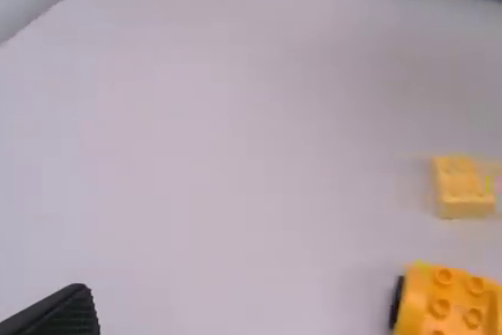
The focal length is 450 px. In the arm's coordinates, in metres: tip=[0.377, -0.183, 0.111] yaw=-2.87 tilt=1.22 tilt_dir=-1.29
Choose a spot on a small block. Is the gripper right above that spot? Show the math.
Small block: pixel (465, 188)
Spot straight below the gripper: below the image
Gap right in the image ≈ 0.090 m
Gap up in the image ≈ 0.125 m
Image right, in the arm's axes = (cos(yaw), sin(yaw)) = (cos(-2.87), sin(-2.87)) = (-0.963, -0.268)
Image up, in the arm's axes = (-sin(yaw), cos(yaw)) = (0.268, -0.963)
Move = gap right × image right + gap up × image up = 0.090 × (-0.963, -0.268) + 0.125 × (0.268, -0.963) = (-0.053, -0.144) m
New position = tip + move = (0.377, -0.183) + (-0.053, -0.144) = (0.324, -0.327) m
Length of the move = √((-0.053)² + (-0.144)²) = 0.153 m
Lined up (within 0.02 m)? 0.153 ≥ 0.02, so no
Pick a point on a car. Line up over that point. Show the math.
Car: pixel (440, 305)
Spot straight below the gripper: below the image
Gap right in the image ≈ 0.060 m
Gap up in the image ≈ 0.053 m
Image right, in the arm's axes = (cos(yaw), sin(yaw)) = (cos(-2.87), sin(-2.87)) = (-0.963, -0.268)
Image up, in the arm's axes = (-sin(yaw), cos(yaw)) = (0.268, -0.963)
Move = gap right × image right + gap up × image up = 0.060 × (-0.963, -0.268) + 0.053 × (0.268, -0.963) = (-0.044, -0.067) m
New position = tip + move = (0.377, -0.183) + (-0.044, -0.067) = (0.333, -0.250) m
Length of the move = √((-0.044)² + (-0.067)²) = 0.080 m
Lined up to begin with (within 0.02 m)? 0.080 ≥ 0.02, so no
